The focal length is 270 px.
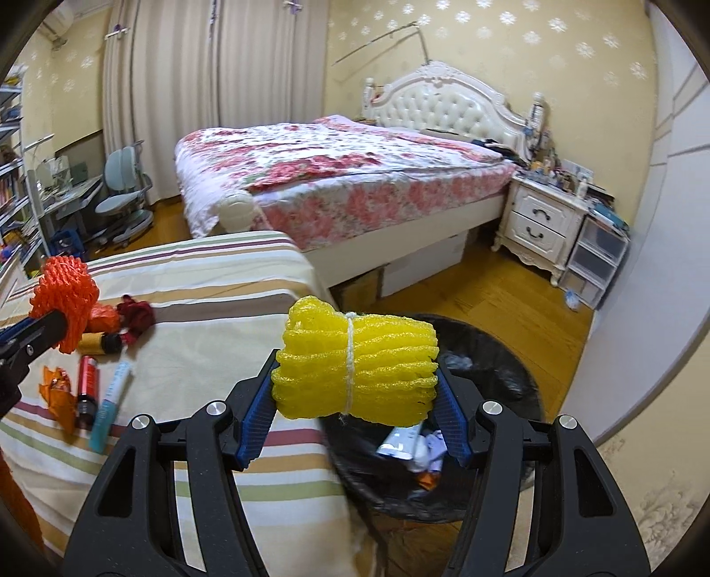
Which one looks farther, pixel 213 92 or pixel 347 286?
pixel 213 92

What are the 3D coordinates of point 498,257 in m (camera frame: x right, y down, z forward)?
(0.957, -0.195, 1.650)

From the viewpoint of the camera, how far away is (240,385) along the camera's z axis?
0.285 feet

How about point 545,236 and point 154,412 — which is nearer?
point 154,412

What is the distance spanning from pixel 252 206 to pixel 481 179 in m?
1.136

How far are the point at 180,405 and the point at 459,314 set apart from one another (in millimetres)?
1215

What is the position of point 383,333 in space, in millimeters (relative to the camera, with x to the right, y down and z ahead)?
(11, 18, 103)

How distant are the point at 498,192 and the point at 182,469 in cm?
174.6

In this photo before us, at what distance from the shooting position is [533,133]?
1.400 m

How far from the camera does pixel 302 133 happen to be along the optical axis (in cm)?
163.5

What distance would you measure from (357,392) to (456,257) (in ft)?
5.063

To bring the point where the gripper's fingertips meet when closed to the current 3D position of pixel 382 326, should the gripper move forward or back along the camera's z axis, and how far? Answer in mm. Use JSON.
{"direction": "back", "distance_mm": 25}

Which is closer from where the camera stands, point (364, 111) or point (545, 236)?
point (545, 236)

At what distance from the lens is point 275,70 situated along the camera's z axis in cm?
215.8

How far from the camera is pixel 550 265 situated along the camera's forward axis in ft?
4.611

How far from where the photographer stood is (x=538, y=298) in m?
1.329

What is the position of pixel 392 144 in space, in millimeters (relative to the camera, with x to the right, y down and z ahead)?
(203, -779, 1344)

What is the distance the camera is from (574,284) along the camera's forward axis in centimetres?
132.0

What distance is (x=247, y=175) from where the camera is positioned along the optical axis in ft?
2.201

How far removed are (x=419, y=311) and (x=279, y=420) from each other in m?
1.096

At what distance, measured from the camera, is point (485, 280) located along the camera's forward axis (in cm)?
143.5

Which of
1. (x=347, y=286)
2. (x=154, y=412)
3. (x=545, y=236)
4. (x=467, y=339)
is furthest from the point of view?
(x=545, y=236)

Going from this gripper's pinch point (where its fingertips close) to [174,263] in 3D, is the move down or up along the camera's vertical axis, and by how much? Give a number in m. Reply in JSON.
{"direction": "up", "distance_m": 0.070}

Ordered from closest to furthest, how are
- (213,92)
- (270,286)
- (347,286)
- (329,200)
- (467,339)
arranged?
(270,286)
(467,339)
(329,200)
(347,286)
(213,92)

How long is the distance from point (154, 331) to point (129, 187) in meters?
2.452

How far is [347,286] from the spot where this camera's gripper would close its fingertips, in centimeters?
89.7

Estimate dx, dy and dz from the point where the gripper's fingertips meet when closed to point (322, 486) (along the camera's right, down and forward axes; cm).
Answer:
(-2.3, 9.6, 1.7)
